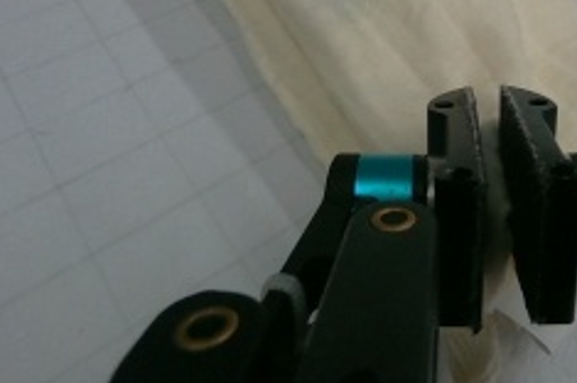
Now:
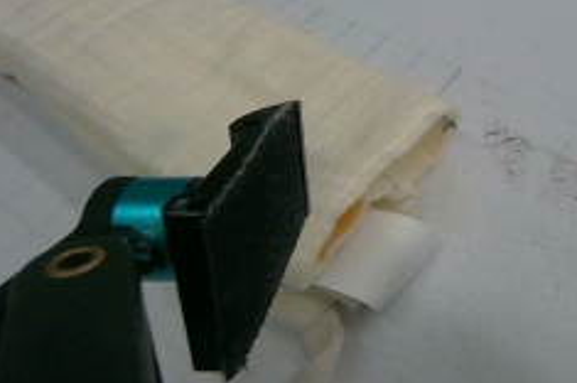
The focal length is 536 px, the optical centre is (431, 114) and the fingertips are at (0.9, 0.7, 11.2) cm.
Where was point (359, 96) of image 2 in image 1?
[563, 45]
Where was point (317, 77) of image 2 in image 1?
[517, 1]
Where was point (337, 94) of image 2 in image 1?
[540, 31]
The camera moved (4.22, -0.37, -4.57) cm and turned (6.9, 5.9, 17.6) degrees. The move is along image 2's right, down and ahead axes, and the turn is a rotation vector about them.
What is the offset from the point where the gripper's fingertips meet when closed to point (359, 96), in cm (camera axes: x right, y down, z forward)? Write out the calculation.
Match in image 1: (563, 45)
Lens distortion: small
Without the rotation = (563, 45) rotated by (-6.9, -5.9, -17.6) degrees = (489, 82)
Disparity in x = 489 - 359 = 130 px
Pixels from centre = 489 - 431 = 58 px
Depth = (focal length * move right - pixels from centre * move ahead) / disparity = (536 * 4.22 - 58 * (-4.57)) / 130 = (2261.92 - (-265.06)) / 130 = 2526.98 / 130 = 19.4 cm
Right of the camera = (x - centre x) * depth / focal length = (359 - 431) * 19.4 / 536 = -2.6 cm
Down from the camera = (y - centre y) * depth / focal length = (96 - 114) * 19.4 / 536 = -0.7 cm
Offset = (right, down, depth) - fingertips = (-2.6, -0.7, 19.4) - (0.9, 0.7, 11.2) = (-3.5, -1.4, 8.2) cm
Would the fingertips close on that exact spot? no
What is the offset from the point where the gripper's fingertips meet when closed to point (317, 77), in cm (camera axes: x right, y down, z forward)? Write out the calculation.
Match in image 1: (517, 1)
Lens distortion: small
Without the rotation = (517, 1) rotated by (-6.9, -5.9, -17.6) degrees = (433, 55)
Disparity in x = 433 - 317 = 116 px
Pixels from centre = 433 - 431 = 2 px
Depth = (focal length * move right - pixels from centre * move ahead) / disparity = (536 * 4.22 - 2 * (-4.57)) / 116 = (2261.92 - (-9.14)) / 116 = 2271.06 / 116 = 19.6 cm
Right of the camera = (x - centre x) * depth / focal length = (317 - 431) * 19.6 / 536 = -4.2 cm
Down from the camera = (y - centre y) * depth / focal length = (77 - 114) * 19.6 / 536 = -1.4 cm
Offset = (right, down, depth) - fingertips = (-4.2, -1.4, 19.6) - (0.9, 0.7, 11.2) = (-5.1, -2.1, 8.4) cm
Would the fingertips close on that exact spot? no
